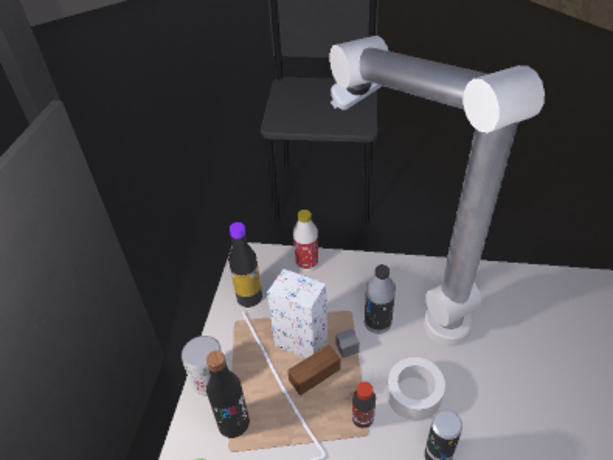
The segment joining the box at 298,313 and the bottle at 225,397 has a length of 20 cm.
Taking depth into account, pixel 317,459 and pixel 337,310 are 34 cm apart.
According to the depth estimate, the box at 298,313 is 108 cm from the camera.
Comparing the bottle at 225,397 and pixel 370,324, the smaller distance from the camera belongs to the bottle at 225,397.
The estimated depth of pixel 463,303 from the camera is 111 cm.
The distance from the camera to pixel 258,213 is 241 cm.
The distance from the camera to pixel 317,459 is 103 cm.
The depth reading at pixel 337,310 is 128 cm.
